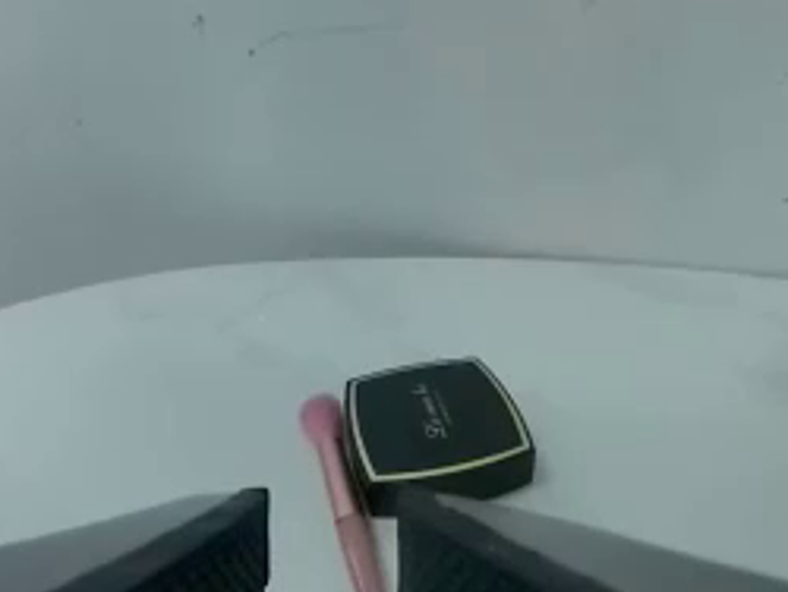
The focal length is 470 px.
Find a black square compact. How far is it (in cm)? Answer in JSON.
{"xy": [433, 426], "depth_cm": 17.0}
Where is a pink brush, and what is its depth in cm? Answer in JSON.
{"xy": [348, 505], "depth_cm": 15.7}
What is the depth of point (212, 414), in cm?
22.7
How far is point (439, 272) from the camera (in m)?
0.330
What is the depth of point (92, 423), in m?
0.230
